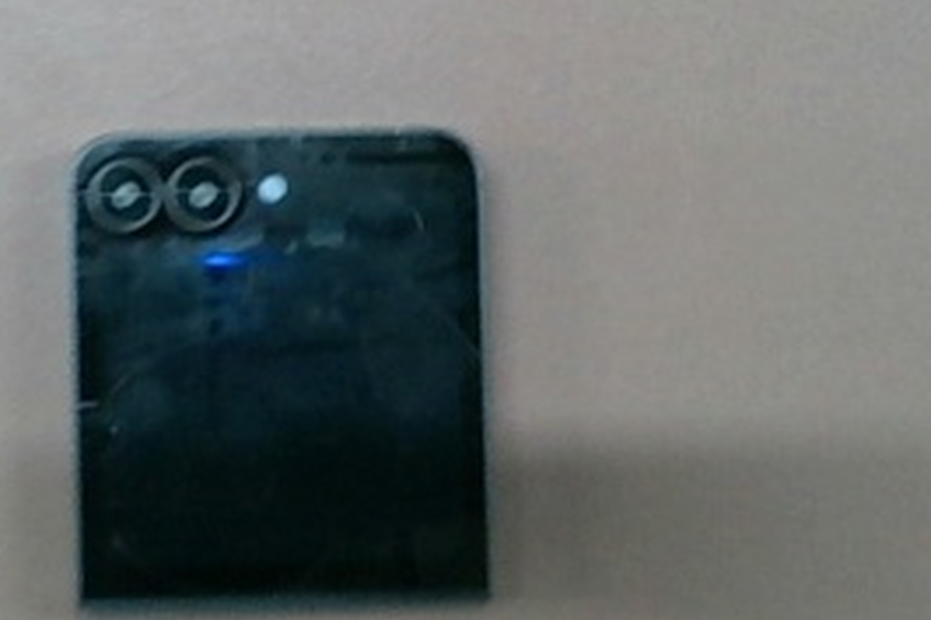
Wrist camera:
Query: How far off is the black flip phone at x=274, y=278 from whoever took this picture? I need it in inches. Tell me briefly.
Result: The range from the camera to the black flip phone at x=274, y=278 is 9.4 in.
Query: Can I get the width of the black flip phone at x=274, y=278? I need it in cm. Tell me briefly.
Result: The black flip phone at x=274, y=278 has a width of 7.1 cm.
